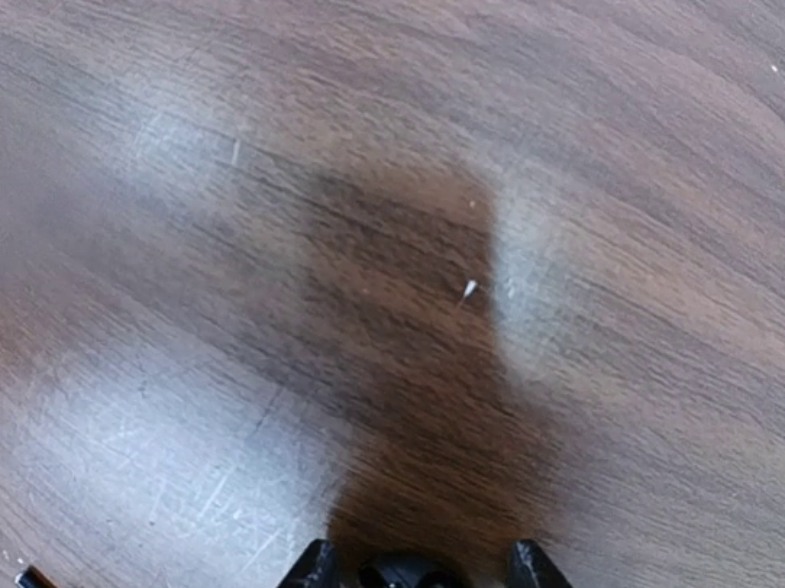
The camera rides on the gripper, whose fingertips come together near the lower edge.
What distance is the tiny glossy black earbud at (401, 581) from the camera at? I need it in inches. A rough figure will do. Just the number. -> 4
